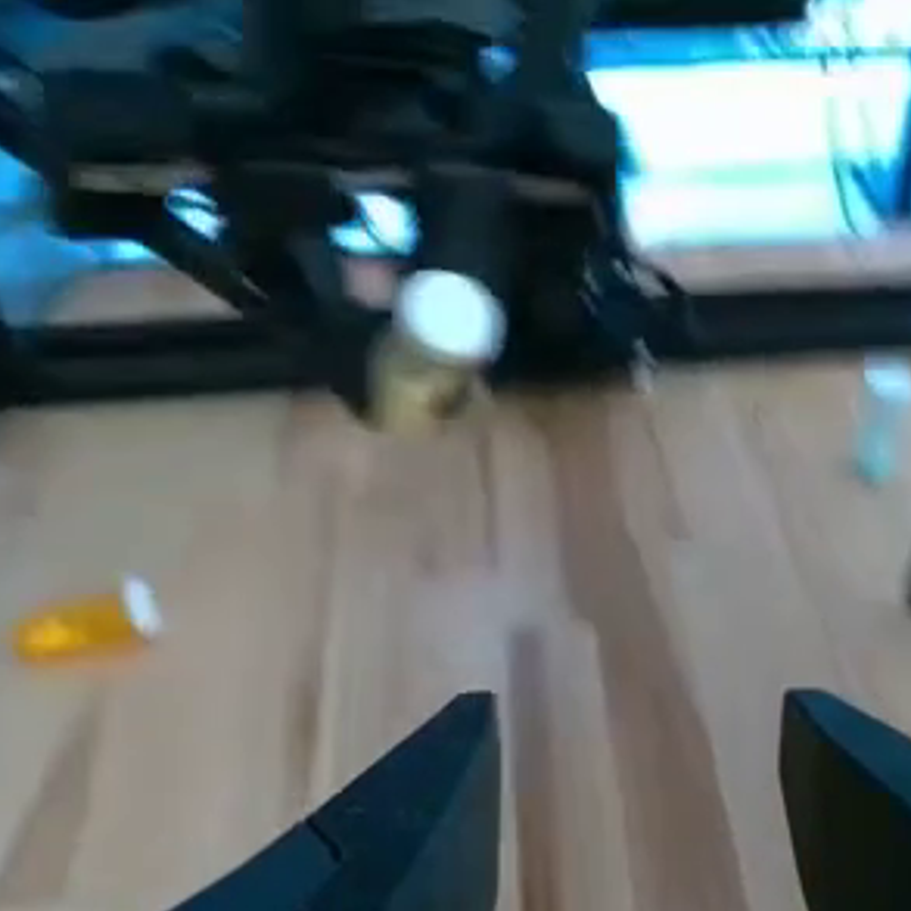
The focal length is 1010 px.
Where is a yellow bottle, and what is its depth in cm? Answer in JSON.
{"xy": [94, 623], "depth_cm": 48.5}
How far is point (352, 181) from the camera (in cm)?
27.9
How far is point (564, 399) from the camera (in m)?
0.637
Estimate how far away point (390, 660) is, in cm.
48.4
